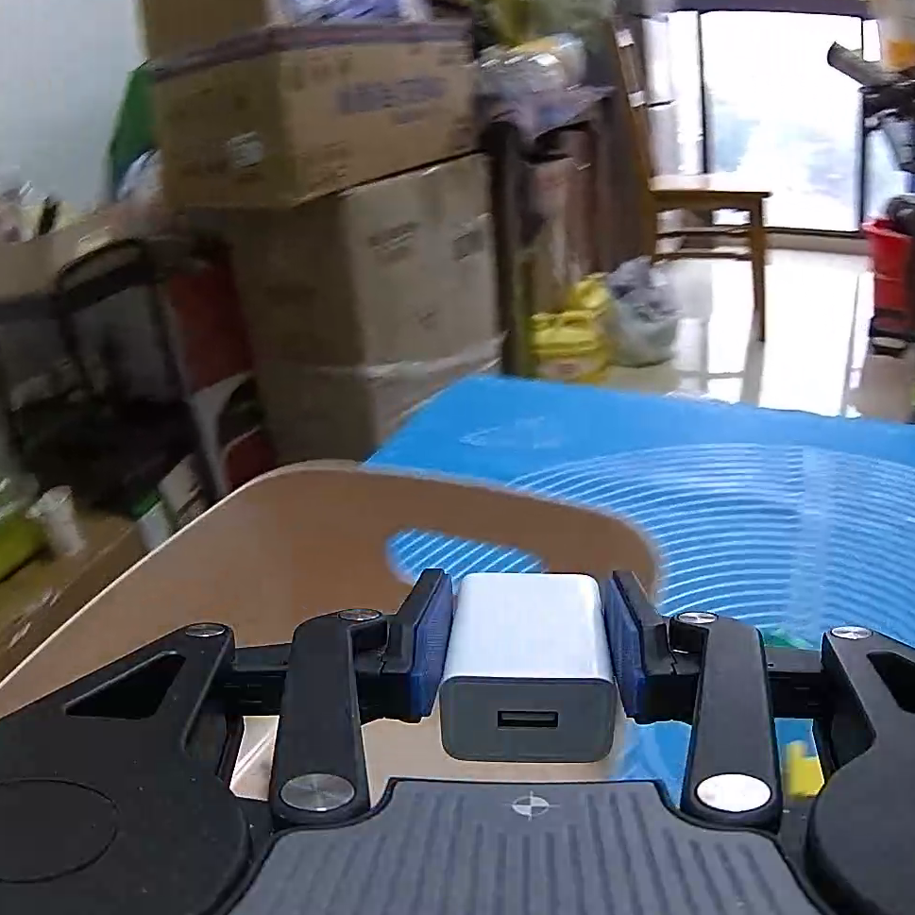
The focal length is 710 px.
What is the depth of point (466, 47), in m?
1.066
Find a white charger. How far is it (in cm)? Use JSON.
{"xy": [530, 661], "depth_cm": 10.7}
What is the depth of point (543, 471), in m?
0.535
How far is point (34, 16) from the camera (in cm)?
91.1
